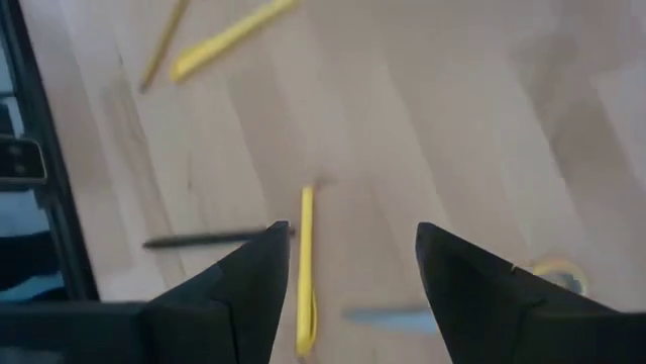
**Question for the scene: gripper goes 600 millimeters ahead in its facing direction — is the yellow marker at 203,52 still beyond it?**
nope

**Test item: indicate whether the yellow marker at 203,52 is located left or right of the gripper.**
left

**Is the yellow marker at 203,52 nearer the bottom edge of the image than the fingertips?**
nope

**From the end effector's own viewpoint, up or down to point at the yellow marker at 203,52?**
up

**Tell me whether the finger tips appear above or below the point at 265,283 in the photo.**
above

